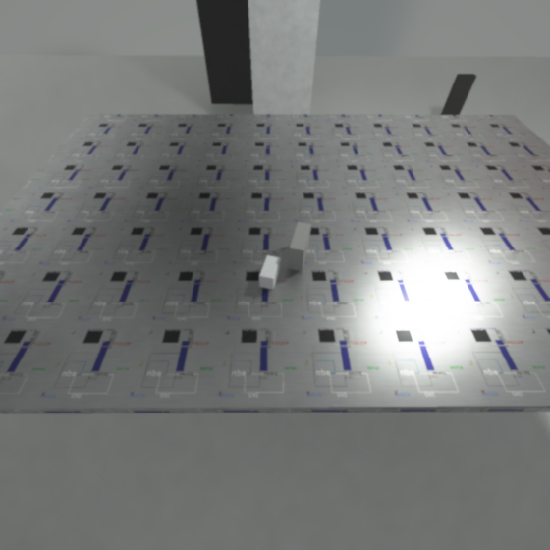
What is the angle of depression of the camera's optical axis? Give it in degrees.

Approx. 50°

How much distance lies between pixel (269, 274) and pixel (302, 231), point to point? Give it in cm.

Approx. 13.6 cm

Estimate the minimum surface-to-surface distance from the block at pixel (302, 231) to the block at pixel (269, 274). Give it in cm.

Approx. 2.0 cm

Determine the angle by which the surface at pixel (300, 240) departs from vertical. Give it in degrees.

Approx. 89°

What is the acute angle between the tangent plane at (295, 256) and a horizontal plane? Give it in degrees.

Approx. 90°

